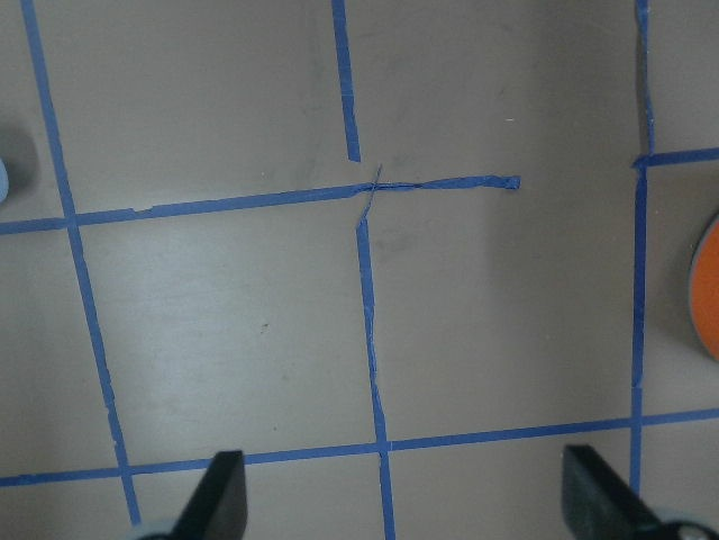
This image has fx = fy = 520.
| the spot at (306, 263) depth estimate | 0.444 meters |
| depth to the spot at (200, 107) | 0.423 meters |
| depth at the spot at (669, 347) | 0.456 meters |
